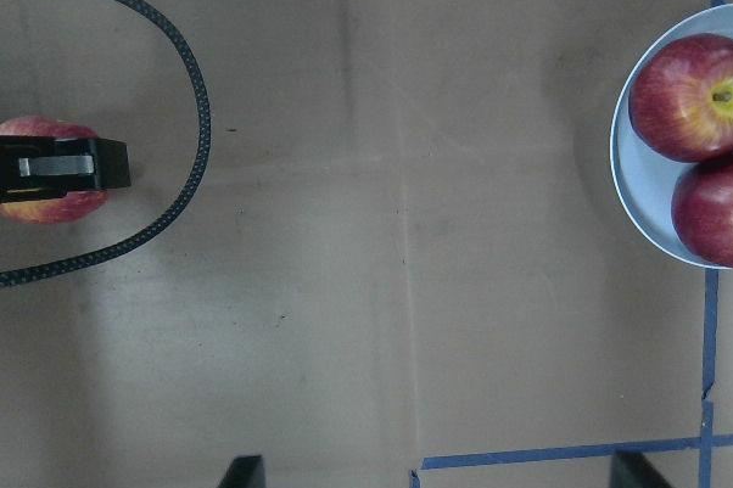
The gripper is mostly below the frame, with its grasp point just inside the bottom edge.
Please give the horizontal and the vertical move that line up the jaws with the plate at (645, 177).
Shift 16.9 cm to the right and 9.5 cm up.

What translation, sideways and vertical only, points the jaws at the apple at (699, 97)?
Jog 17.1 cm to the right and 13.9 cm up.

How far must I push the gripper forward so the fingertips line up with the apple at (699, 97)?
Around 19.5 cm forward.

